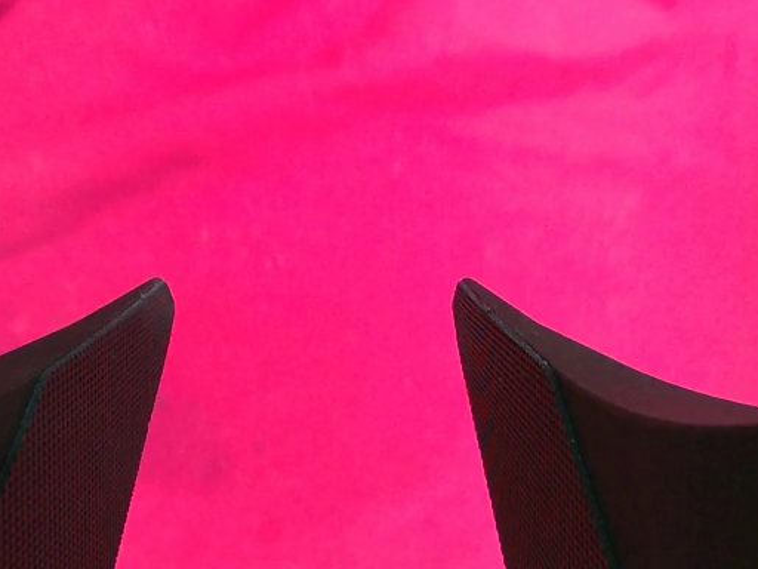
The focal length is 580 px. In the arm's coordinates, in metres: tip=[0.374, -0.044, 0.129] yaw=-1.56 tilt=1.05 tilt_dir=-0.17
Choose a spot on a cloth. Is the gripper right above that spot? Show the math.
Cloth: pixel (324, 123)
Going straight down, the gripper lands at: (243, 298)
Gap right in the image ≈ 0.036 m
Gap up in the image ≈ 0.081 m
Image right, in the arm's axes = (cos(yaw), sin(yaw)) = (cos(-1.56), sin(-1.56)) = (0.011, -1.000)
Image up, in the arm's axes = (-sin(yaw), cos(yaw)) = (1.000, 0.011)
Move = gap right * image right + gap up * image up = 0.036 * (0.011, -1.000) + 0.081 * (1.000, 0.011) = (0.081, -0.035) m
New position = tip + move = (0.374, -0.044) + (0.081, -0.035) = (0.455, -0.079) m
Distance to move = sqrt(0.081^2 + (-0.035)^2) = 0.088 m
Lined up (within 0.02 m)? 0.088 >= 0.02, so no
